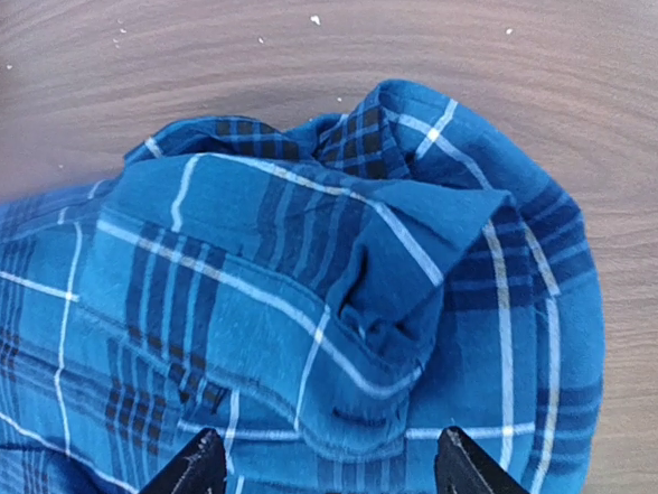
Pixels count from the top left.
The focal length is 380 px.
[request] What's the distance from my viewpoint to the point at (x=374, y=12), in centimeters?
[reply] 18 cm
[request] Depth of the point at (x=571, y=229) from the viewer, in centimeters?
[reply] 12 cm
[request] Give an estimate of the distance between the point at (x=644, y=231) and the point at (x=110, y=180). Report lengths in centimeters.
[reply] 28 cm
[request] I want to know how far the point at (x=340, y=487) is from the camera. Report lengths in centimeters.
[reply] 13 cm
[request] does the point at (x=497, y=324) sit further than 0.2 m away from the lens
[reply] no
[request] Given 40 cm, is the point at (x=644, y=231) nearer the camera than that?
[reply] yes
